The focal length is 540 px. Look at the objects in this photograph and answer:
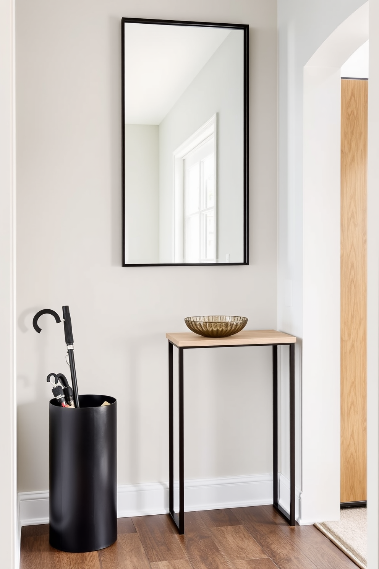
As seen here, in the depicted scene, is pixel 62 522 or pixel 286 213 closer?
pixel 62 522

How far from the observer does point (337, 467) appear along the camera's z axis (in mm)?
2574

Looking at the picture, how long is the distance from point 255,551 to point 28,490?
1.09 m

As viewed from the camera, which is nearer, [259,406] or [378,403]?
[378,403]

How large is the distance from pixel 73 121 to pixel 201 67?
700mm

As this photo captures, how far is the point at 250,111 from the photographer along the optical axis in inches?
109

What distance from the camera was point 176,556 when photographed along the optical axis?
224cm

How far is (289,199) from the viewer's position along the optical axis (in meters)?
2.66

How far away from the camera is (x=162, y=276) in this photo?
2.71 m

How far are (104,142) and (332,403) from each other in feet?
5.44

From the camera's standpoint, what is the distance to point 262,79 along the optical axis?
277 centimetres

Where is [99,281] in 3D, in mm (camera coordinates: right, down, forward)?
(-440, -14, 2641)

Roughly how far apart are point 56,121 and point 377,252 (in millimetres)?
2039

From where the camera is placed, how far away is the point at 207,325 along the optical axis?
2422mm

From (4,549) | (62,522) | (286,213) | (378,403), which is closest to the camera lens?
(378,403)

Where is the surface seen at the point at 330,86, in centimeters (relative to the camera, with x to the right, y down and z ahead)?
(65, -91, 250)

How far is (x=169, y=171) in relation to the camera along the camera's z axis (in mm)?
2682

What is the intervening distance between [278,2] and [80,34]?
3.35ft

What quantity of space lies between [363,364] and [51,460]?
155 centimetres

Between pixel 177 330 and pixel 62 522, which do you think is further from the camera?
pixel 177 330

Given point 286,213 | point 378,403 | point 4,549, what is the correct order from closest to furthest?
1. point 378,403
2. point 4,549
3. point 286,213

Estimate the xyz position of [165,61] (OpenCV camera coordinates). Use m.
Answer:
(-0.12, -1.10, 2.67)

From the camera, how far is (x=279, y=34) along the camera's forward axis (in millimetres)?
2756
